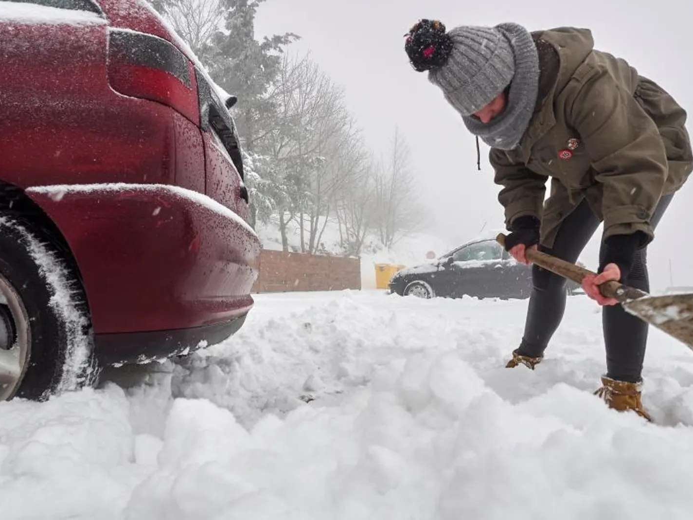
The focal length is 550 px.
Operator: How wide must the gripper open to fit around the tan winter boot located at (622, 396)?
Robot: Around 0.3 feet.
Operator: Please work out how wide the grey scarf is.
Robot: Around 0.8 feet.
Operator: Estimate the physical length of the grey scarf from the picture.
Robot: Around 1.3 feet.
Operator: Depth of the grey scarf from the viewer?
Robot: Around 5.9 feet.
